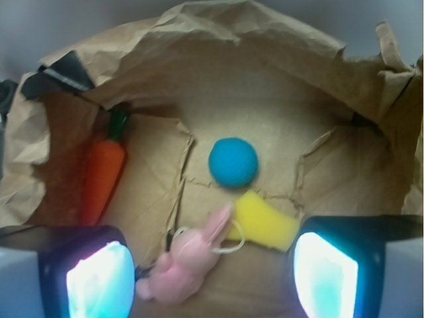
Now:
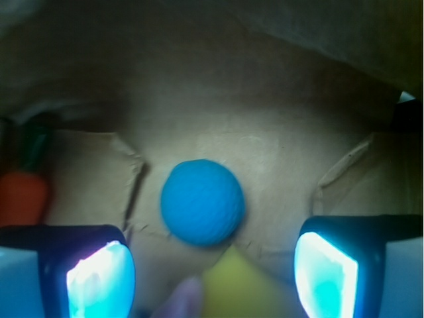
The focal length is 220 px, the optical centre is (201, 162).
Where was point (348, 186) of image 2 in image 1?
[320, 157]
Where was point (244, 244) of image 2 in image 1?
[255, 190]
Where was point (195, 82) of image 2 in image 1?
[228, 87]
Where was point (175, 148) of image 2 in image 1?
[213, 130]
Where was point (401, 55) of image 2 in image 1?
[344, 88]
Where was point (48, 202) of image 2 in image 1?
[124, 163]
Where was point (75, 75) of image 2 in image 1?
[152, 79]
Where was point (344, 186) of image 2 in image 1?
[318, 157]
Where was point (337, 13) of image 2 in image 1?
[313, 66]
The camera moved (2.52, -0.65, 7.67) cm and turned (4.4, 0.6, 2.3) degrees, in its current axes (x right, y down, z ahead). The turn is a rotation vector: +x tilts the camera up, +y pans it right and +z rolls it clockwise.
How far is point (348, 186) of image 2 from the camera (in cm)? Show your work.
Match in image 1: (320, 157)
Lens distortion: too large to triangulate
Estimated depth ≈ 10.9 cm
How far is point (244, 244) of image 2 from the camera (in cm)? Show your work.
Match in image 1: (255, 190)
Lens distortion: small
Corrected for the turn = (255, 190) rotated by (-4.4, -0.6, -2.3) degrees = (255, 205)
Disparity in y = 205 - 244 = -39 px
Pixels from centre = 205 - 162 = 43 px
Depth = (focal length * move down - pixels from centre * move ahead) / disparity = (220 * (-0.65) - 43 * 7.67) / (-39) = (-143 - 329.81) / (-39) = -472.81 / (-39) = 12.1 cm
